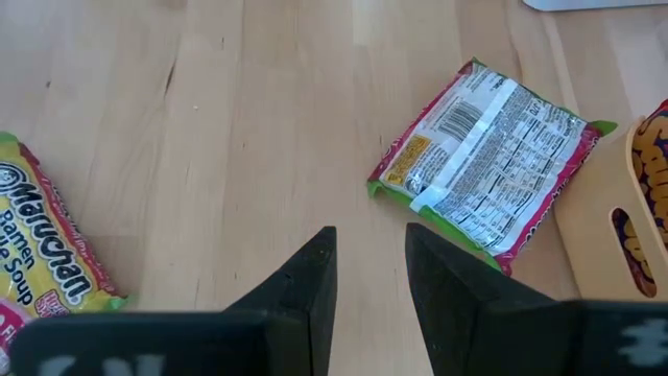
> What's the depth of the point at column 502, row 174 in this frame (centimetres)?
The camera is 22.0 centimetres from the point at column 502, row 174.
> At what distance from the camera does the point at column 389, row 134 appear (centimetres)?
That's 26.2 centimetres.
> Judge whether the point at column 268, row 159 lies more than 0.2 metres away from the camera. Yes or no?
yes
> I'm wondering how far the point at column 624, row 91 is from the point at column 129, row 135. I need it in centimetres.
I get 40.6 centimetres.
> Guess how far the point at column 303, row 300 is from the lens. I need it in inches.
About 2.5 inches.
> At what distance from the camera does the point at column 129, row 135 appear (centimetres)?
That's 24.5 centimetres.
